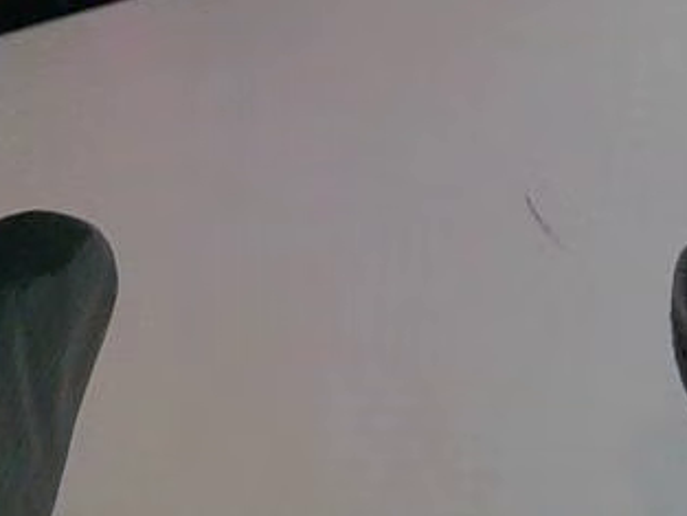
What depth does the camera see point (271,279) at?
Answer: About 32.7 centimeters from the camera.
Range to point (554,236)?
Answer: Approximately 31.5 centimeters.
Between point (554,236) and point (40,400), what's the distance?
Answer: Roughly 25.4 centimeters in a straight line.
Between point (413,218) and point (93,352), how far is it?
Answer: Somewhere around 24.8 centimeters.
Camera distance of point (413,218)?
Answer: It's 34.1 centimeters away.
how far apart point (670,152) and point (472,264)
Answer: I get 9.7 centimeters.
